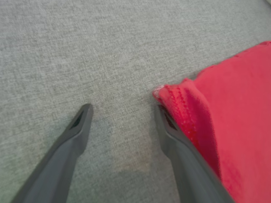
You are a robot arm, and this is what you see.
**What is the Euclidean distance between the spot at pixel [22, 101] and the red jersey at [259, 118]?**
Looks like 17.2 centimetres.

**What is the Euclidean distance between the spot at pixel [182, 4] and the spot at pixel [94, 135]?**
Looks like 14.5 centimetres.

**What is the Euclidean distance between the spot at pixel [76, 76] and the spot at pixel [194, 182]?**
Looks like 8.1 centimetres.

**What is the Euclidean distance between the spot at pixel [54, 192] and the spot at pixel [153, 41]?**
Looks like 11.4 centimetres.

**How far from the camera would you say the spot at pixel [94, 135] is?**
It's roughly 8.8 centimetres from the lens.

